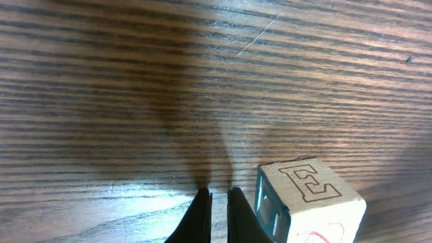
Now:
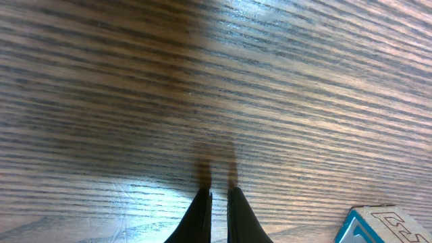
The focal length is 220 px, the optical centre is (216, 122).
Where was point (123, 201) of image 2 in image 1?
out of view
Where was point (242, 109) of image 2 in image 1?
[40, 48]
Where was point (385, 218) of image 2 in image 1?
[295, 172]
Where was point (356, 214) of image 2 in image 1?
[261, 173]
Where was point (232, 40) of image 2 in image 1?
out of view
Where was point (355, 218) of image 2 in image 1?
[261, 177]
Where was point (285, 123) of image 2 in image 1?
[110, 61]
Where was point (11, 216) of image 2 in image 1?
out of view
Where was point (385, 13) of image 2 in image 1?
out of view
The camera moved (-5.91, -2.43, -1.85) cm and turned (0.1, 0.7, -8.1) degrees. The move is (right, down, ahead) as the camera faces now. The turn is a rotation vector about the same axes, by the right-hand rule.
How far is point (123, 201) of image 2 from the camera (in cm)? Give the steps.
Same point in image 1: out of view, so can't triangulate
Estimated depth ~ 9.2 cm
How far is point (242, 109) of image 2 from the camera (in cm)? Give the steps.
Same point in image 1: (40, 48)
Lens distortion: small
Corrected for the turn = (40, 48) rotated by (-0.1, -0.7, 8.1) degrees = (48, 23)
Disparity in x = 48 - 242 = -194 px
Pixels from centre = 48 - 216 = -168 px
Depth = (focal length * move right - pixels from centre * move ahead) / disparity = (220 * (-5.91) - (-168) * (-1.85)) / (-194) = (-1300.2 - 310.8) / (-194) = -1611 / (-194) = 8.3 cm
